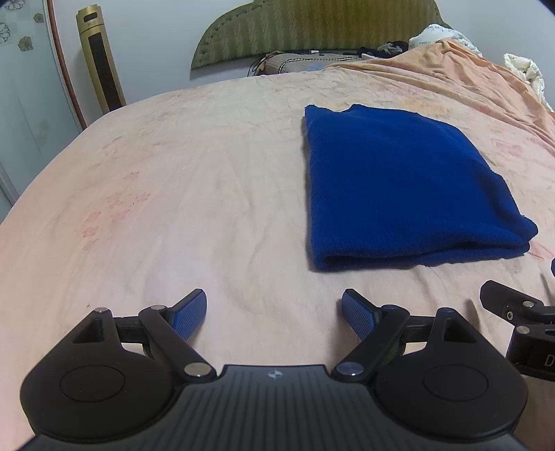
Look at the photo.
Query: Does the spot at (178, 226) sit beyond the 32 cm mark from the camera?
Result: no
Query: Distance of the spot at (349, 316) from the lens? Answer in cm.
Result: ~13 cm
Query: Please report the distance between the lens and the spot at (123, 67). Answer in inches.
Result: ~40 in
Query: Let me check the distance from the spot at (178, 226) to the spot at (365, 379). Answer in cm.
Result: ~20 cm
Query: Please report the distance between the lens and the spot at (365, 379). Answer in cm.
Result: ~6 cm
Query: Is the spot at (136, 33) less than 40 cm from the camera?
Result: no
